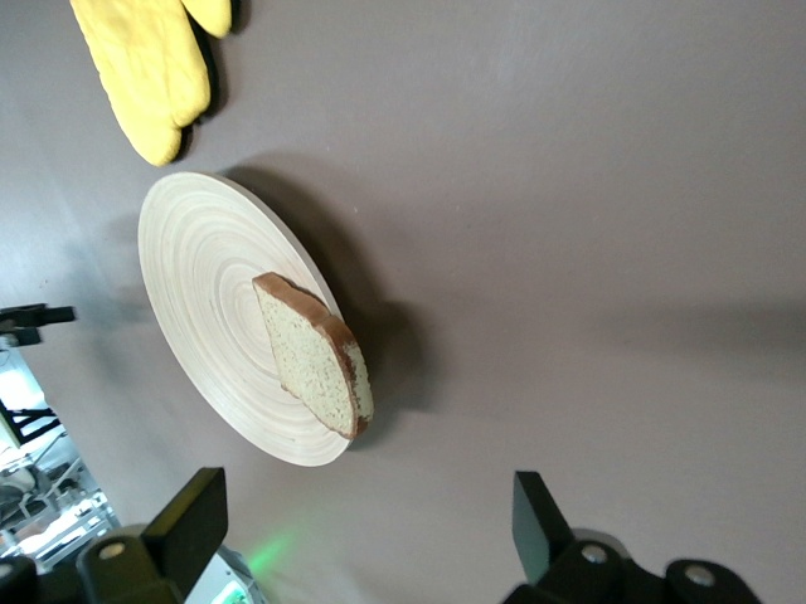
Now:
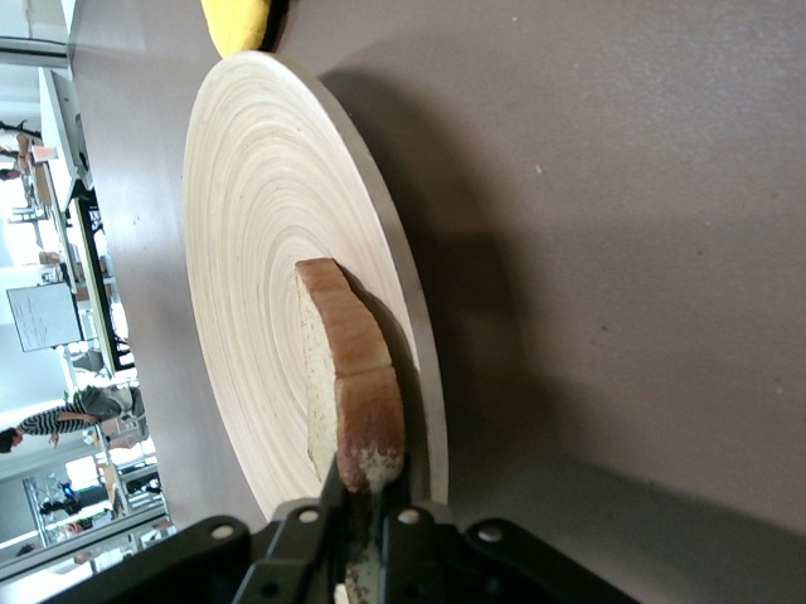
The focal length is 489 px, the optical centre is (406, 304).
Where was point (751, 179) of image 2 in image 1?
[422, 206]
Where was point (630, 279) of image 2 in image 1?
[400, 248]
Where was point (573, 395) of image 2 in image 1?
[397, 301]
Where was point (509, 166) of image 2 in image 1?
[343, 210]
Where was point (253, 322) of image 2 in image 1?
[212, 326]
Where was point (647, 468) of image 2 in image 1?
[429, 320]
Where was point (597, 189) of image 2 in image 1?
[379, 215]
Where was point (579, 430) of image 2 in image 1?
[403, 316]
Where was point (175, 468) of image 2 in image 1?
[138, 492]
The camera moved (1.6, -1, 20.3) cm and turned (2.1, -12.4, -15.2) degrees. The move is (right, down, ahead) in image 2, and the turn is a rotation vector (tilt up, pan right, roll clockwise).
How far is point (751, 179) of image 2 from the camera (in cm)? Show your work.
Same point in image 1: (422, 206)
Lens distortion: small
Corrected for the turn = (422, 206) rotated by (-2.1, 12.4, 15.2) degrees = (553, 243)
Parallax in x = 553 - 751 = -198 px
Pixels from centre = 553 - 406 = 147 px
Depth = (focal length · move right - pixels from centre · move ahead) / parallax = (489 · 1.6 - 147 · 20.3) / (-198) = (782.4 - 2984.1) / (-198) = -2201.7 / (-198) = 11.1 cm
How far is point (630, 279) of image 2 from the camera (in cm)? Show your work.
Same point in image 1: (400, 248)
Lens distortion: small
Corrected for the turn = (400, 248) rotated by (-2.1, 12.4, 15.2) degrees = (519, 279)
Parallax in x = 519 - 630 = -111 px
Pixels from centre = 519 - 406 = 113 px
Depth = (focal length · move right - pixels from centre · move ahead) / parallax = (489 · 1.6 - 113 · 20.3) / (-111) = (782.4 - 2293.9) / (-111) = -1511.5 / (-111) = 13.6 cm
